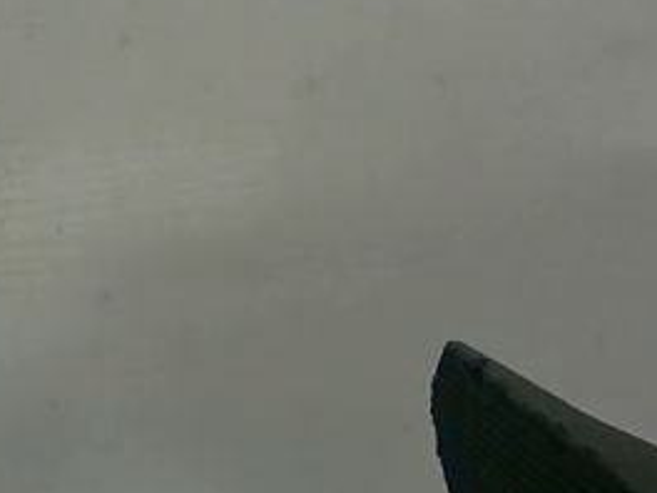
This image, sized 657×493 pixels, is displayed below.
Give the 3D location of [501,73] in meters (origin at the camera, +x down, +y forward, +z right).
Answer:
(-0.072, 0.417, 0.070)

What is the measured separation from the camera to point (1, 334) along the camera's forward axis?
308 millimetres

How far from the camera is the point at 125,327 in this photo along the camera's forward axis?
0.329 m

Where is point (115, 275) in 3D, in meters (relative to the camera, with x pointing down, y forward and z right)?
(0.010, 0.329, -0.073)

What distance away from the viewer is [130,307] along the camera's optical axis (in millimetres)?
330

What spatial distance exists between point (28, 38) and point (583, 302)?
0.252 m

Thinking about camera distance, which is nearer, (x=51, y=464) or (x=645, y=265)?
(x=51, y=464)

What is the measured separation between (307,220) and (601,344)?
14.7cm

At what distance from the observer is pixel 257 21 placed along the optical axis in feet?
1.191

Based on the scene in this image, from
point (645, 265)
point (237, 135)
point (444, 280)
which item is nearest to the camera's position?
point (237, 135)

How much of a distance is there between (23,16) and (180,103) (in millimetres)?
63

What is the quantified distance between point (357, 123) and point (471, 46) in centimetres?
6.6

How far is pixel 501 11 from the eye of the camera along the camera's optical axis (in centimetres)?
41.9

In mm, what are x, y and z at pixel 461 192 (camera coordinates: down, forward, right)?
(-21, 402, 52)

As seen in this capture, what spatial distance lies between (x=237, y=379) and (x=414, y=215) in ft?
0.322

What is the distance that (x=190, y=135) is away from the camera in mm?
346

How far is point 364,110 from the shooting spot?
38.3cm

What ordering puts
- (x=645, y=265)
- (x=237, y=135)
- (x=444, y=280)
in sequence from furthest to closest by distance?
(x=645, y=265)
(x=444, y=280)
(x=237, y=135)

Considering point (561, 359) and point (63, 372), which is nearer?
point (63, 372)

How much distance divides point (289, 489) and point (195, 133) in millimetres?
133

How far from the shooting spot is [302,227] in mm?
365

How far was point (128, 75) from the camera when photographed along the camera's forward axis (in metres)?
0.336

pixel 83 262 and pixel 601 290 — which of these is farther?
pixel 601 290
